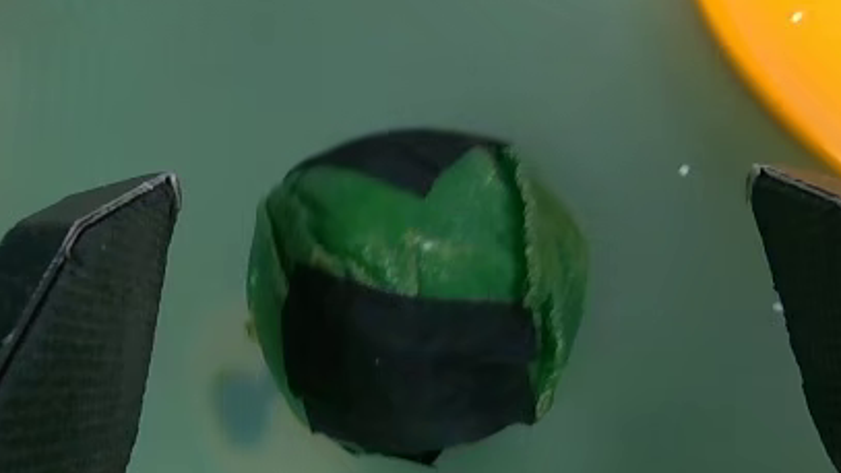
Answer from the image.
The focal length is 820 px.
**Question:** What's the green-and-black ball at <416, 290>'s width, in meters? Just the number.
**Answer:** 0.060

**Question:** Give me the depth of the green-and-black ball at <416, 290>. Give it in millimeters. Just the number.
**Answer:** 128

